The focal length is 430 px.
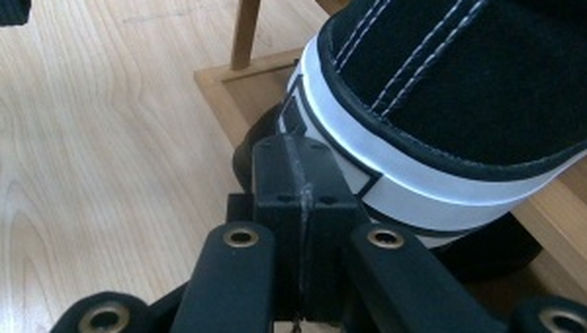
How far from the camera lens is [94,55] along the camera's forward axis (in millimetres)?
402

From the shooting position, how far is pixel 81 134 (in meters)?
0.347

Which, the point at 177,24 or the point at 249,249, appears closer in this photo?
the point at 249,249

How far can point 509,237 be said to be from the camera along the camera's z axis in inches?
13.14

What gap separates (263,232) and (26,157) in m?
0.324

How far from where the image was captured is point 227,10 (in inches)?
19.29

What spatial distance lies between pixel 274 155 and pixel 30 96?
0.344 meters

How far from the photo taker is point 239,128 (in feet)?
1.237

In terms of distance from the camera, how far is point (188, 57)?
0.431m

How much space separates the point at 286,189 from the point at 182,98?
0.333m

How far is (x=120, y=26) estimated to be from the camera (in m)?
0.435

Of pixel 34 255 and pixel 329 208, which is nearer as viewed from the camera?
pixel 329 208

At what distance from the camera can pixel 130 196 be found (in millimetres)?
326

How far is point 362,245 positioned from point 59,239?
0.936ft

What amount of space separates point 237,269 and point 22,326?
26.5 centimetres

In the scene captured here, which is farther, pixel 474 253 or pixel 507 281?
pixel 507 281

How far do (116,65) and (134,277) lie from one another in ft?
0.718

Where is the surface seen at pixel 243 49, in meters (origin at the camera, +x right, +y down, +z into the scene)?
(-0.048, -0.112, 0.402)

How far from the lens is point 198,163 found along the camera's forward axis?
0.359 meters

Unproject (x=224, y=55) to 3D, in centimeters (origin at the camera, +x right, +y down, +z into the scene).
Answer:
(-7.4, -11.8, 44.4)

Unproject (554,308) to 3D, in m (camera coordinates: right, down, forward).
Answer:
(0.035, 0.019, 0.063)

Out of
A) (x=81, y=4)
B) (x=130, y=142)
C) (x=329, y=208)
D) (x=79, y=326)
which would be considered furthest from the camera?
(x=81, y=4)

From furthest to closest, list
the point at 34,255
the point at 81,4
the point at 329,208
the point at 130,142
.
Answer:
the point at 81,4 → the point at 130,142 → the point at 34,255 → the point at 329,208
